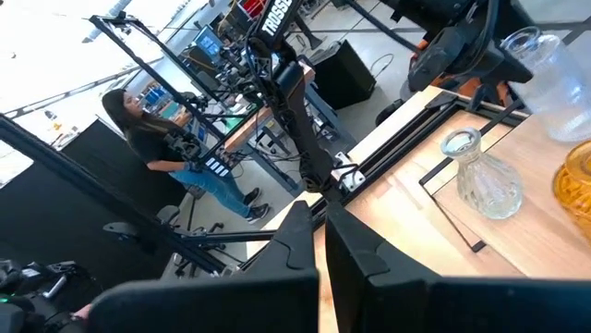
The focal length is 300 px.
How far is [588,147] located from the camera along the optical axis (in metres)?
0.220

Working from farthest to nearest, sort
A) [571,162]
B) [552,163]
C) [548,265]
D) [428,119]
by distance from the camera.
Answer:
[428,119] → [552,163] → [548,265] → [571,162]

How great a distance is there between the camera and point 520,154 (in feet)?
1.192

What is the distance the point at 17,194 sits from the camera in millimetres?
2329

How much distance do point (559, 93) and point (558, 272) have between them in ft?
0.574

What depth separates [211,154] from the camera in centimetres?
211.4

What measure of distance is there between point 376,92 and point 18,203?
3.116 meters

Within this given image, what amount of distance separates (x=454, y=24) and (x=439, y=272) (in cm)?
38.4

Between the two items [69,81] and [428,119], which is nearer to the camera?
[428,119]

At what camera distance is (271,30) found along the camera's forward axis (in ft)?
1.408

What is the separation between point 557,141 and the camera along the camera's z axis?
34.3 cm

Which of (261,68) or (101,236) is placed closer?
(261,68)

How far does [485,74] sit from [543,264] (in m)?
0.189

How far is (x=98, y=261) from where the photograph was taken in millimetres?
2459

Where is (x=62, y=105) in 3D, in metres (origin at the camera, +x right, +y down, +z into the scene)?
(-3.020, -0.762, 3.846)

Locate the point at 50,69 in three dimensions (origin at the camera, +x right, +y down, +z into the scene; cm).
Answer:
(-316.5, -122.6, 383.2)

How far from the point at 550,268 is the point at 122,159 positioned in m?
4.067

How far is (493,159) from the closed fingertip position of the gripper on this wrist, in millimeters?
276

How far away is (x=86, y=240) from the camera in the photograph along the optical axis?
246.3 cm

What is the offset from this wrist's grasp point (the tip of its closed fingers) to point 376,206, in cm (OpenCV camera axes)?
(17.9, 7.9, 58.6)

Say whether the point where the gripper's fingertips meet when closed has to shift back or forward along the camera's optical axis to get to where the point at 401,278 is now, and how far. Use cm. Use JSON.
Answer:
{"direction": "back", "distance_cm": 5.3}

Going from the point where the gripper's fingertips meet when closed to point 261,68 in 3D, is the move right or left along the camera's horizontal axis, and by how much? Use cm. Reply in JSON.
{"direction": "left", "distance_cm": 6.5}

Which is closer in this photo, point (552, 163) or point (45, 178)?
point (552, 163)

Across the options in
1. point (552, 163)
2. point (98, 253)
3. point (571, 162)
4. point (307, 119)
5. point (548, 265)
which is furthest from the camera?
point (98, 253)

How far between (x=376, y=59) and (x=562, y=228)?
3.284 m

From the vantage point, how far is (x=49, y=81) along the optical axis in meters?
3.808

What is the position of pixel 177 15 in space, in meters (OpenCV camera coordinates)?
(-1.675, -2.138, 4.255)
